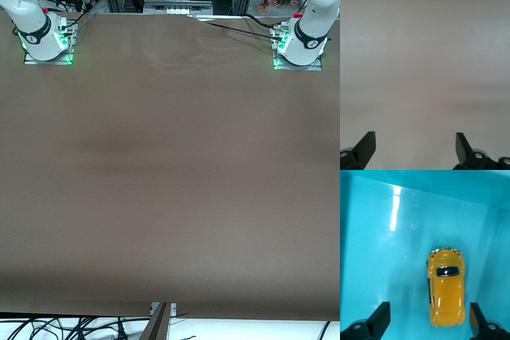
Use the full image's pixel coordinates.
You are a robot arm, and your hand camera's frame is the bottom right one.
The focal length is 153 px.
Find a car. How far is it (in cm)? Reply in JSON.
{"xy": [446, 292], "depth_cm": 16.3}
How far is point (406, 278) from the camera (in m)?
0.20
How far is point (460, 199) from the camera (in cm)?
17.5
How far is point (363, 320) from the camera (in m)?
0.20
